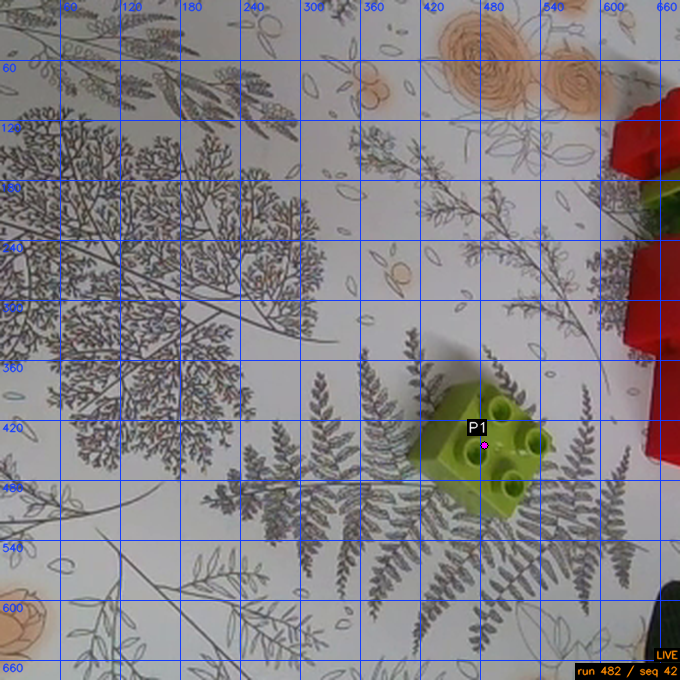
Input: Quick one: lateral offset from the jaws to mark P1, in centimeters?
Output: 7.0 right
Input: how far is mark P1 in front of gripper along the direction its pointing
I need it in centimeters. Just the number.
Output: 13.3
